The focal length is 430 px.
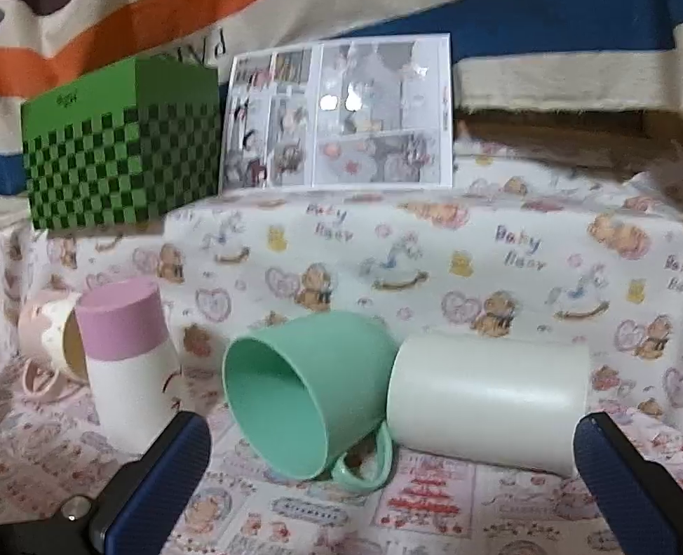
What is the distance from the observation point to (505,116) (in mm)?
360

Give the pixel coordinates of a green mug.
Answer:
(306, 391)

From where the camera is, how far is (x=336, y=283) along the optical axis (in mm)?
307

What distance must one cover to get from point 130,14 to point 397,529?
1.659 ft

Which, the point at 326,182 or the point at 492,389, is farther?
the point at 326,182

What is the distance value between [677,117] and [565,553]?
1.314 ft

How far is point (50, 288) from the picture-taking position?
0.388 m

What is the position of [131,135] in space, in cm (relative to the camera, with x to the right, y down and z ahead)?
(-16.5, -10.9, 29.2)

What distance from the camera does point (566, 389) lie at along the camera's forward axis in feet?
0.624

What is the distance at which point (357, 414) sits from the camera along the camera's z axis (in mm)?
230

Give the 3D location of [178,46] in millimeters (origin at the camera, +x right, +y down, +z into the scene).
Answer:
(-185, -250, 399)

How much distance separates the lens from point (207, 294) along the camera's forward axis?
34.6 centimetres

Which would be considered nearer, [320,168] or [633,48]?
[633,48]

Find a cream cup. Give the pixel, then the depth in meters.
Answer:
[485, 402], 0.214 meters

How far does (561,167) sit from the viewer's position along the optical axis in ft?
1.119

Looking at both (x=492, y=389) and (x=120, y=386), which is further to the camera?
(x=120, y=386)

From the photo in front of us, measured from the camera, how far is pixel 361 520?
205mm

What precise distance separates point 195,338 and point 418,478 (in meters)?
0.227

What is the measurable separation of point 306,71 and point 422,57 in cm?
11.4

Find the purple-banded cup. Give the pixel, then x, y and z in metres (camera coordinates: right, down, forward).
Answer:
[127,363], at (-0.139, 0.054, 0.249)
